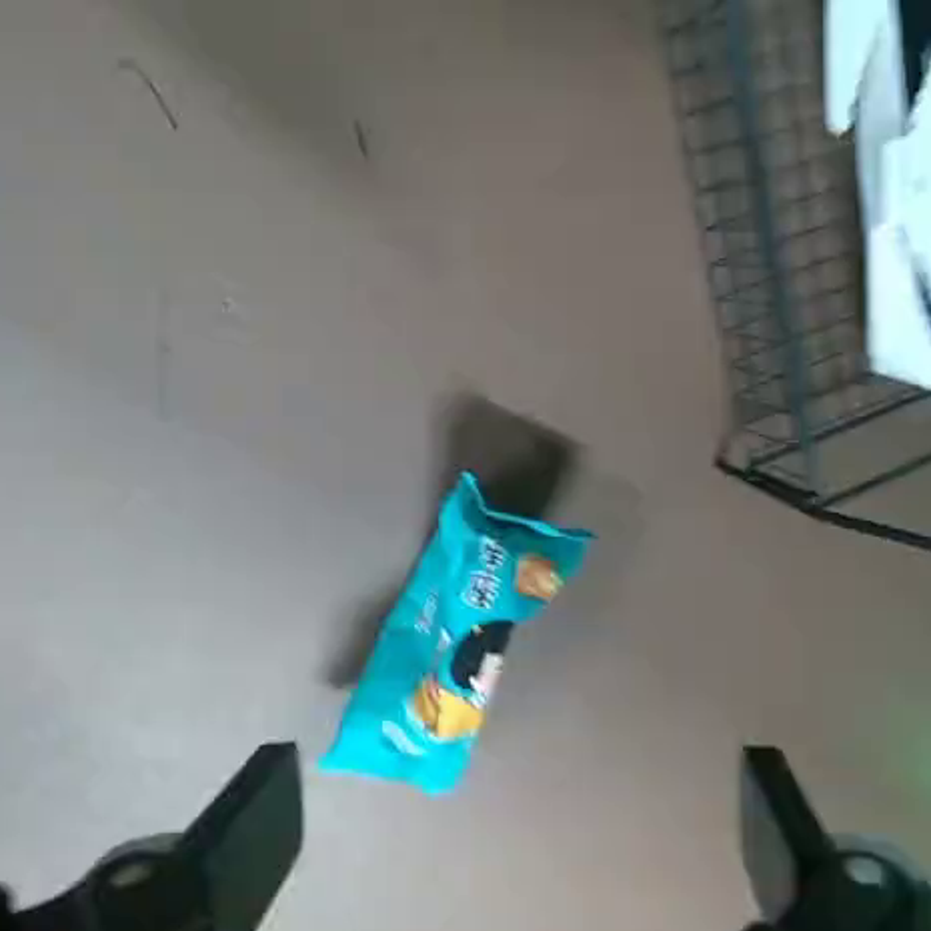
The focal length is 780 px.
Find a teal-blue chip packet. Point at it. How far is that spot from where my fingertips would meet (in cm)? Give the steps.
Where the fingertips would meet: at (526, 755), depth ≈ 15.6 cm
Teal-blue chip packet: at (489, 571), depth ≈ 25.6 cm
Forward = object depth - fingertip depth = 25.6 - 15.6 = 10.0 cm
Right of the fingertips ≈ -1.8 cm
Down from the fingertips ≈ -2.6 cm
Distance = √(forward² + right² + down²) = √(10.0² + (-1.8)² + (-2.6)²) = 10.5 cm
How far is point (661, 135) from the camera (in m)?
0.272
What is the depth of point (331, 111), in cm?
23.8
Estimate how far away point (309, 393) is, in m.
0.261
